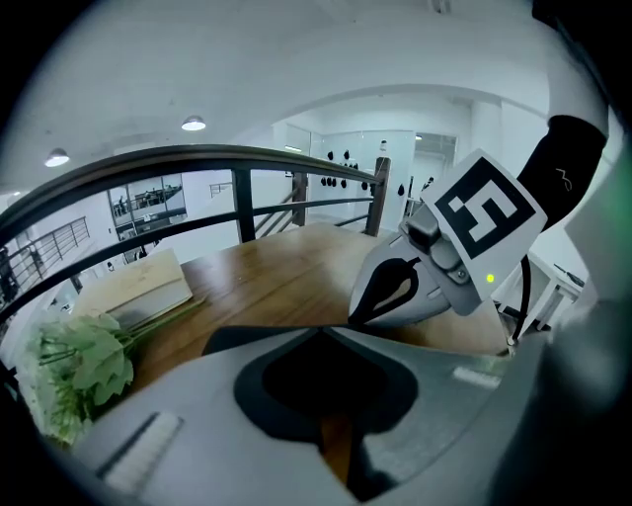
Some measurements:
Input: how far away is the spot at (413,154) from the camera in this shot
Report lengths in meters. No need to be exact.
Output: Looks like 2.58m.
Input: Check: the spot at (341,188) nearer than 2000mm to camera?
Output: No.
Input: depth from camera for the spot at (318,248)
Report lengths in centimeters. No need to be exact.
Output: 38cm from the camera.
